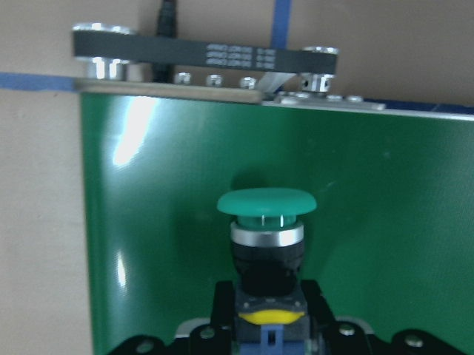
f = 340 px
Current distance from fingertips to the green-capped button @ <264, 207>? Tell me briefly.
roughly 5.2 cm
